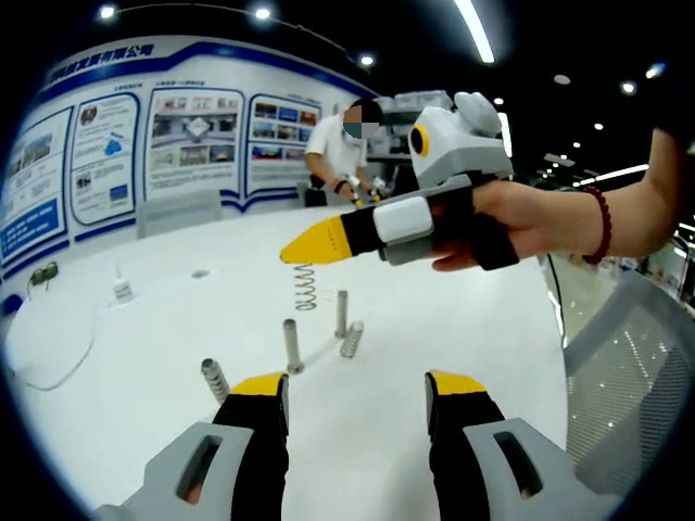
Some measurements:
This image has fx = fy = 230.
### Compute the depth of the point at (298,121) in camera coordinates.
About 2.19 meters.

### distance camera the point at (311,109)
About 2.26 meters.

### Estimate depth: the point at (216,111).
About 1.47 meters.

